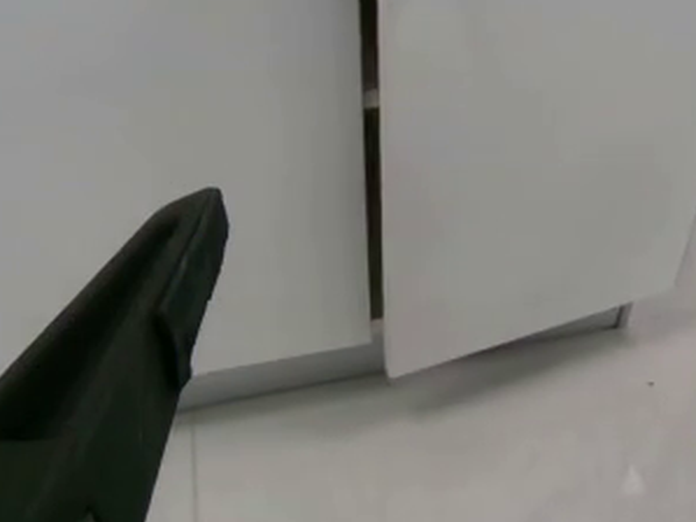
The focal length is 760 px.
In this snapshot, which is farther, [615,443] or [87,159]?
[615,443]

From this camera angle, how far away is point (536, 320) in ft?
2.817

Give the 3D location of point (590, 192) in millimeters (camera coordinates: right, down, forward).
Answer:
(248, -69, 757)

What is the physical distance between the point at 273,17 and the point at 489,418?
506mm

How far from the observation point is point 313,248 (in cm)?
74.7

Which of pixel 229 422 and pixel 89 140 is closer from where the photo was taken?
pixel 89 140

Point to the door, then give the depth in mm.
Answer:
[585, 61], 667 mm

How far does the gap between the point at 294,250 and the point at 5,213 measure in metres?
0.240

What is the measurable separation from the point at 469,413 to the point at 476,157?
32.2 cm

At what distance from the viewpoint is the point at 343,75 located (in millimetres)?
641

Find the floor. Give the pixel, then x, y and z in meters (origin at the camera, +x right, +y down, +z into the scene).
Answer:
[492,481], at (0.157, 0.239, 0.809)

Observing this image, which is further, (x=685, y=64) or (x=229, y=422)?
(x=229, y=422)

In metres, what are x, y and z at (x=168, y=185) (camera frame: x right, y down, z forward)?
(-0.147, -0.063, 0.675)

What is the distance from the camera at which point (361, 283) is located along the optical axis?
787 millimetres

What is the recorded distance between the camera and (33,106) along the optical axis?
2.024 feet

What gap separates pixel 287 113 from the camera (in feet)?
2.145

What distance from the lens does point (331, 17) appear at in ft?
1.998

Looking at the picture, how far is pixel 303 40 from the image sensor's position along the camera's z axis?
61.7 centimetres

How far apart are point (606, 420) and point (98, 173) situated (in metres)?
0.598
